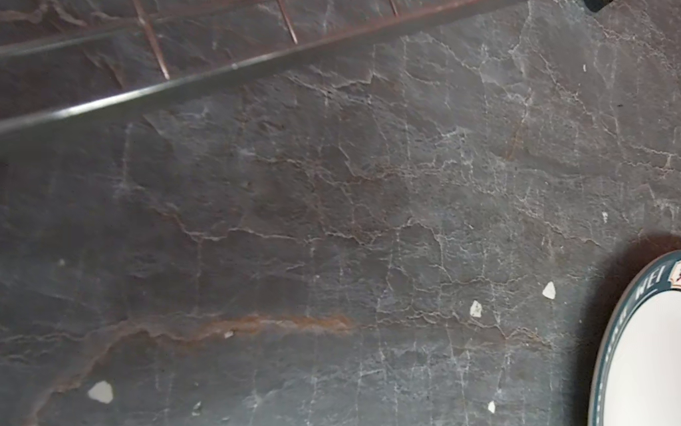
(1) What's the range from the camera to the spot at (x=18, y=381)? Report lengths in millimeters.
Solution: Around 143 mm.
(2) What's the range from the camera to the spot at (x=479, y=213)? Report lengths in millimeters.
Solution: Around 204 mm.
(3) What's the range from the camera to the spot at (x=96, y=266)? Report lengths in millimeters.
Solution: Around 152 mm.
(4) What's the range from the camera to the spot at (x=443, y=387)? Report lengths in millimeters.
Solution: Around 189 mm.
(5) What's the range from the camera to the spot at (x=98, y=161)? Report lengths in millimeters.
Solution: Around 156 mm.
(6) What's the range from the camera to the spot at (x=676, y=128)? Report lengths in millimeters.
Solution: Around 268 mm.
